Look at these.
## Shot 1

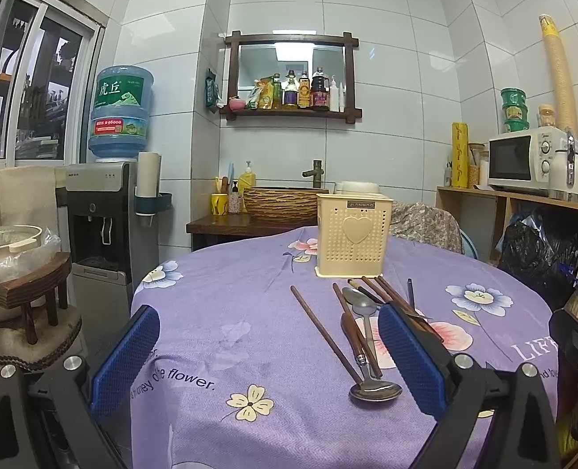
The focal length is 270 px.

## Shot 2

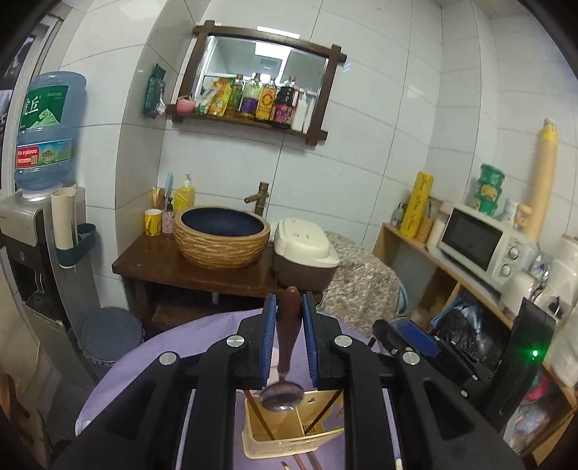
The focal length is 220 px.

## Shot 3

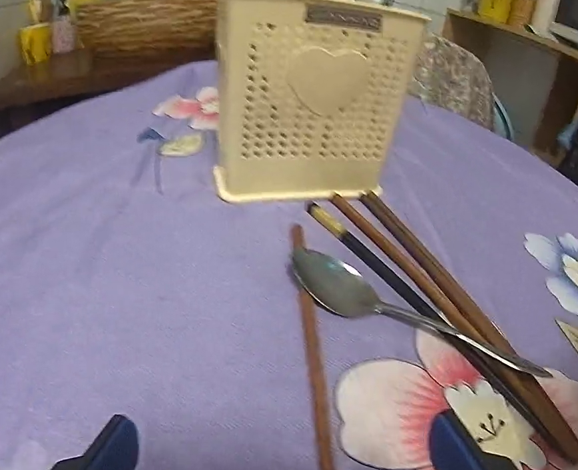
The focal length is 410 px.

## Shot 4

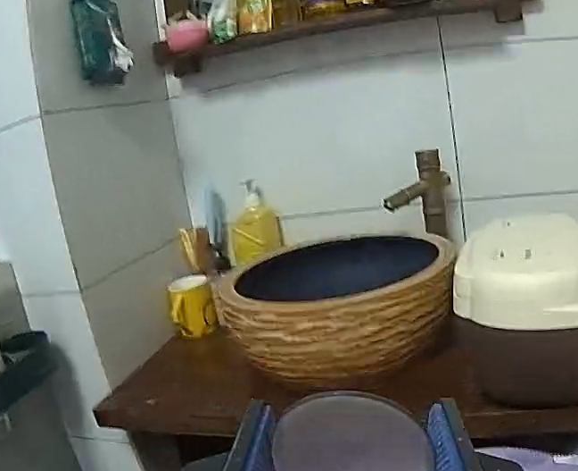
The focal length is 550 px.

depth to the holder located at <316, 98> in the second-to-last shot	26.7 cm
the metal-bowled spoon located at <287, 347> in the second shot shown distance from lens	11.7 cm
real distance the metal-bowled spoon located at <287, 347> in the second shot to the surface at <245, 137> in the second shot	102.3 cm
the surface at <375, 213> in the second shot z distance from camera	123.2 cm
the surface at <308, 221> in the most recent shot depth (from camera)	114.8 cm
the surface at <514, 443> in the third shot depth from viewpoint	15.8 cm
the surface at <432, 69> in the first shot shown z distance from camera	129.7 cm
